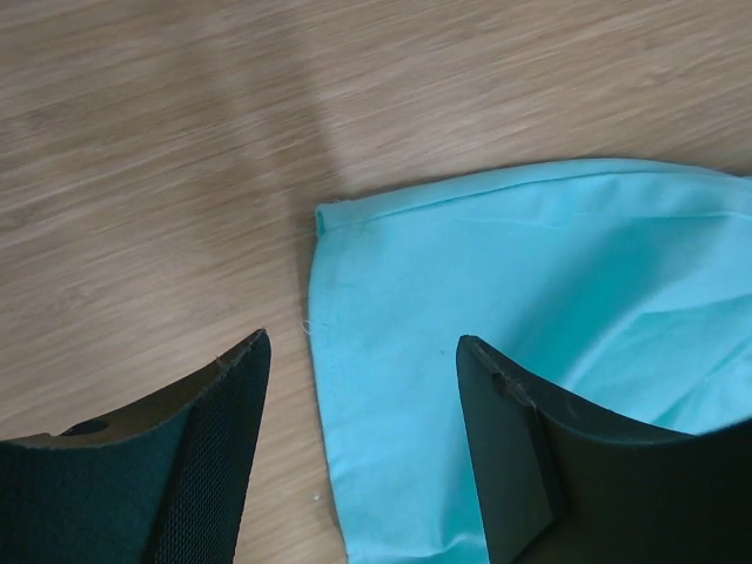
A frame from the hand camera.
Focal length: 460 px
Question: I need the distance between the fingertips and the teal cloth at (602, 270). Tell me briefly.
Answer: 14.7 cm in a straight line.

